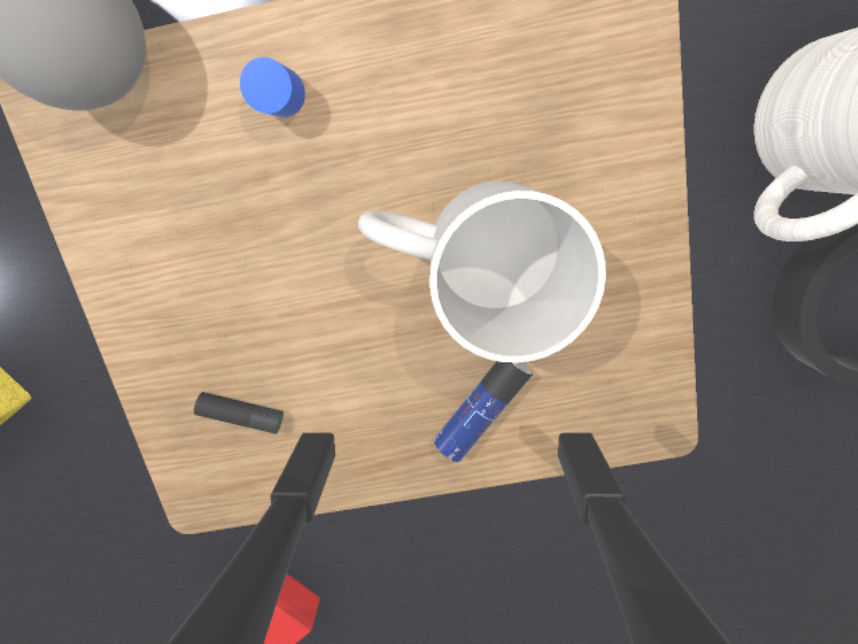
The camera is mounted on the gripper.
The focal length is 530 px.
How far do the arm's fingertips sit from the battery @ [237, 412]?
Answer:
21 cm
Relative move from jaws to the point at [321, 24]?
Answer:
left by 6 cm / up by 14 cm / forward by 16 cm
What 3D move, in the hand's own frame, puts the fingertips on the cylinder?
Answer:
left by 8 cm / up by 11 cm / forward by 14 cm
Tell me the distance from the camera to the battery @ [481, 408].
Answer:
30 cm
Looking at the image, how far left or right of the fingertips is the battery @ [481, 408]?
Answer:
right by 2 cm
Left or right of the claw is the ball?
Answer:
left
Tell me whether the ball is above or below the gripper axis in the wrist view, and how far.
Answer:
up by 12 cm
